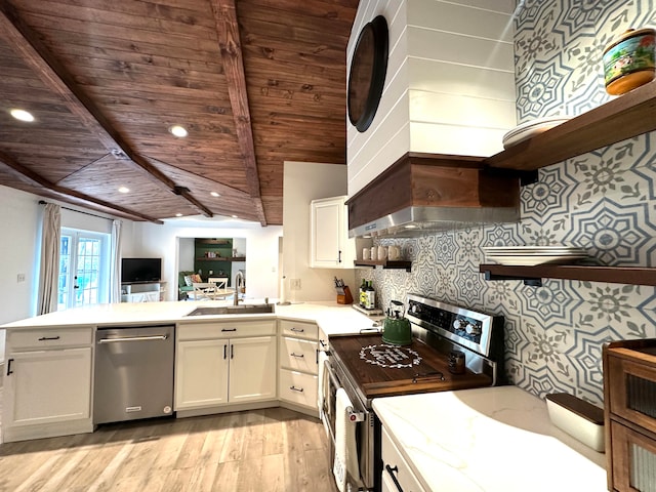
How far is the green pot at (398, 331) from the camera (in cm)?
164.2
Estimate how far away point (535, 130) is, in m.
0.826
